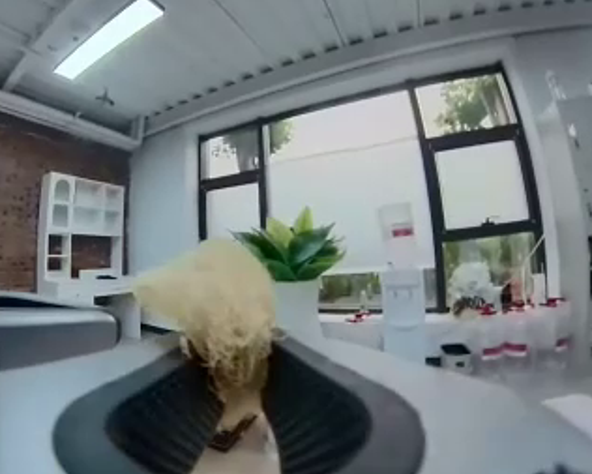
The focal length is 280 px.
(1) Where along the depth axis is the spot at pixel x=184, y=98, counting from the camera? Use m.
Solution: 3.000 metres
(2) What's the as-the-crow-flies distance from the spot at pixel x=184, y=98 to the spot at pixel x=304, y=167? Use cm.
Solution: 173.6 centimetres
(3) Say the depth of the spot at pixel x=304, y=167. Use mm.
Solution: 2962 millimetres
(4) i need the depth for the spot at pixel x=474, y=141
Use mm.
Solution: 2378 millimetres
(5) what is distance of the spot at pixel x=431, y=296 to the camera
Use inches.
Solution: 98.9 inches
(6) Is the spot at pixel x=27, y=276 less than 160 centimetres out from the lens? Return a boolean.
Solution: False
